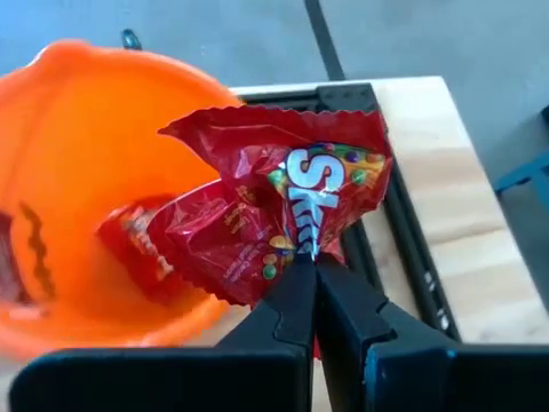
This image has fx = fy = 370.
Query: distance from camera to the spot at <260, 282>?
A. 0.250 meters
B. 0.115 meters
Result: B. 0.115 meters
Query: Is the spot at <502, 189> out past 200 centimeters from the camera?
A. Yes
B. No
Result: B. No
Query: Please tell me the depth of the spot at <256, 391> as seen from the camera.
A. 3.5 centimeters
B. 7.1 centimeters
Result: A. 3.5 centimeters
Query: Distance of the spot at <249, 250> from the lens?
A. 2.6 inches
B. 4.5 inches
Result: B. 4.5 inches
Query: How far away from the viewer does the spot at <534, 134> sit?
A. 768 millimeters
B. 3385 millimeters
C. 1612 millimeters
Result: C. 1612 millimeters
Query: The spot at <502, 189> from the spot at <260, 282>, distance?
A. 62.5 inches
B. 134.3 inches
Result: A. 62.5 inches
